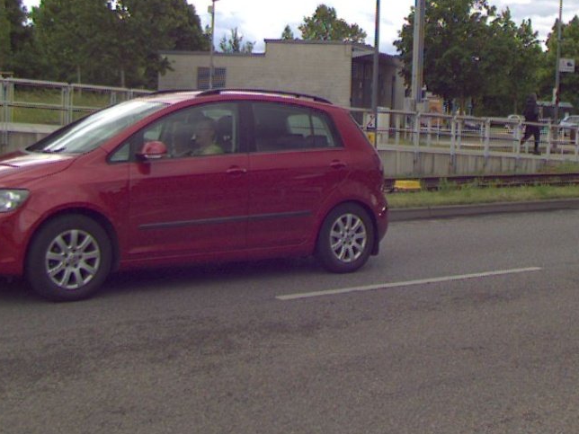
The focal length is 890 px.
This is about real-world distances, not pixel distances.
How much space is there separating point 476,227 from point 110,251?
5.44 meters

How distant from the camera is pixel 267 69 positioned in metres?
36.9

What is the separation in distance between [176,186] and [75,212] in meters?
0.83

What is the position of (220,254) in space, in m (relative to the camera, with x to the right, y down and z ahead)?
(-0.58, 0.29, 7.42)

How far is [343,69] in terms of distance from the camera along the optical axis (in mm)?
36056

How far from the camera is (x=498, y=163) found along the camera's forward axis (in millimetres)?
23052

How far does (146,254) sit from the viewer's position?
6869mm

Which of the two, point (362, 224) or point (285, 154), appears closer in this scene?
point (285, 154)

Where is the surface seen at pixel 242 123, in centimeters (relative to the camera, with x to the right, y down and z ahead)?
(-47, -87, 856)

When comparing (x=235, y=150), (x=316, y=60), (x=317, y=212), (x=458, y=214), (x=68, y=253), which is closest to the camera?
(x=68, y=253)

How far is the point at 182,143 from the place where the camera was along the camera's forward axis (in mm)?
7096

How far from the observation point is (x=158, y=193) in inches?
271

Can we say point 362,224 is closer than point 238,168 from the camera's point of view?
No

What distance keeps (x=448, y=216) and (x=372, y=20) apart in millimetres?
9024

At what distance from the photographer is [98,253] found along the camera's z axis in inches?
264

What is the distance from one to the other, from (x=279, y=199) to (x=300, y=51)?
29.5 metres

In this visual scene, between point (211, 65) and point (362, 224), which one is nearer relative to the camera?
point (362, 224)

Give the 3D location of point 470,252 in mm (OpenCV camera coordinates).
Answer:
(1791, 328, 8896)

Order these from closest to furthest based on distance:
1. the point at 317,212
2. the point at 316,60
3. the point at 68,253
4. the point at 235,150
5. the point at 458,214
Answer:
the point at 68,253
the point at 235,150
the point at 317,212
the point at 458,214
the point at 316,60

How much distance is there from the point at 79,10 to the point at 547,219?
25.5 metres

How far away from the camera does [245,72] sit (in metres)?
37.2

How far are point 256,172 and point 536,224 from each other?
16.6 feet

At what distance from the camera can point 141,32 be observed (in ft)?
111
